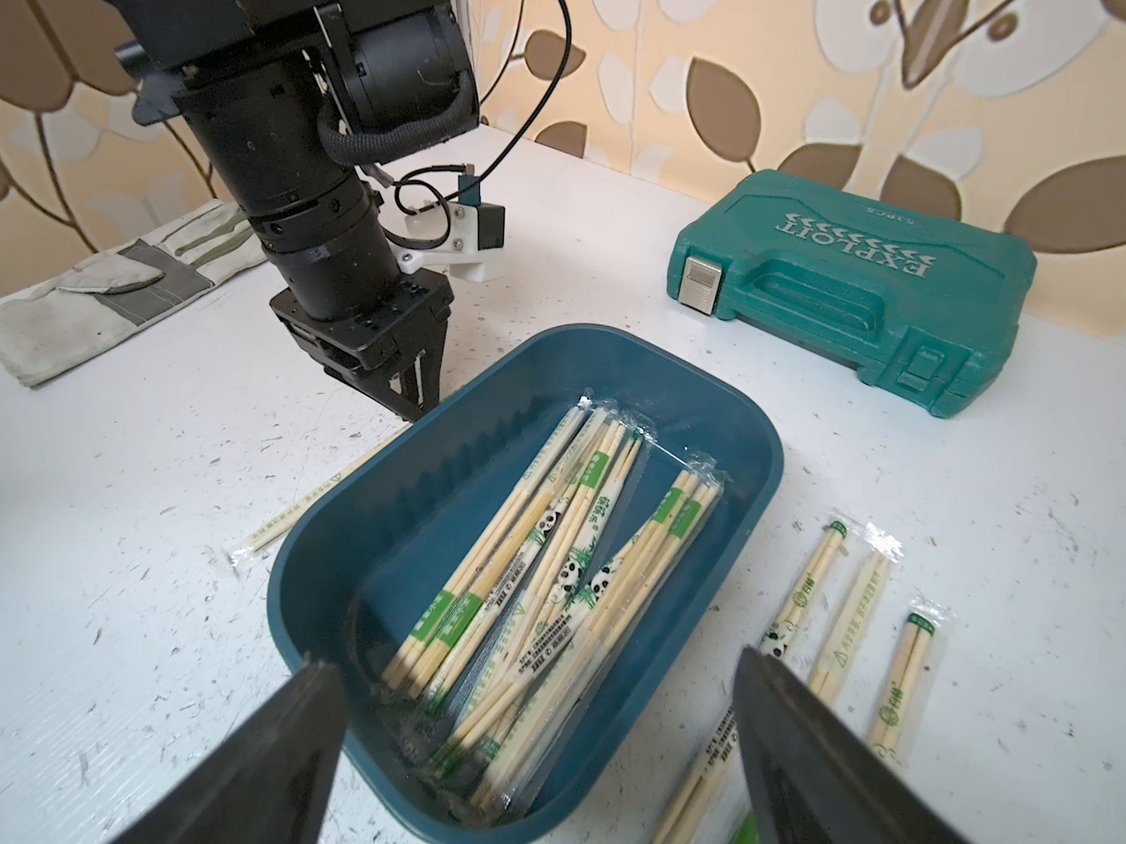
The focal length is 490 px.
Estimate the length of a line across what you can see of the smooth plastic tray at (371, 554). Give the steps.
Real size ~ 25.6 cm
Edge pixels: (363, 777), (648, 344)
Size in the image = sqrt((648 - 363)**2 + (777 - 344)**2) = 518 px
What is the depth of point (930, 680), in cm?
24.3
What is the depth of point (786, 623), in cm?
25.7
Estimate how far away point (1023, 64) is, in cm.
39.2
